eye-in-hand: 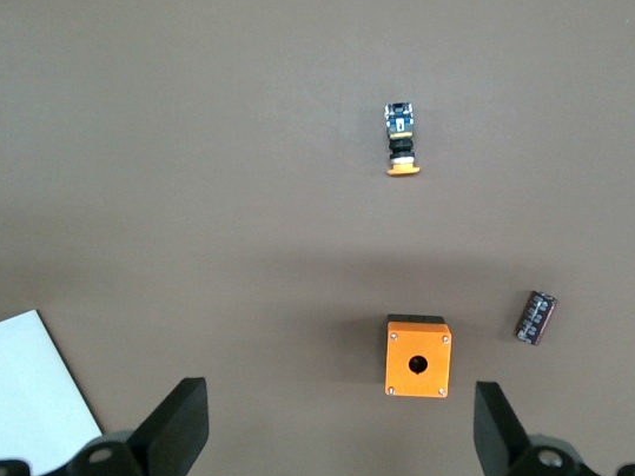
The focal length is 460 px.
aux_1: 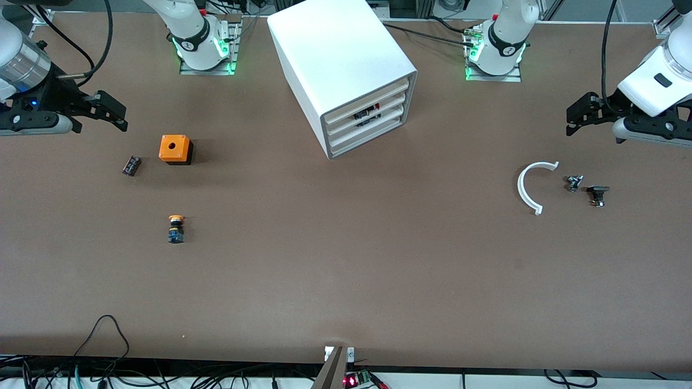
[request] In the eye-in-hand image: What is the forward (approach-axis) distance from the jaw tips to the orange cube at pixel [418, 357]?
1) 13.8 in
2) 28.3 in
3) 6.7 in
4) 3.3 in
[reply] 1
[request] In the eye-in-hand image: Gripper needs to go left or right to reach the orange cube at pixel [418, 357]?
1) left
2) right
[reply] 2
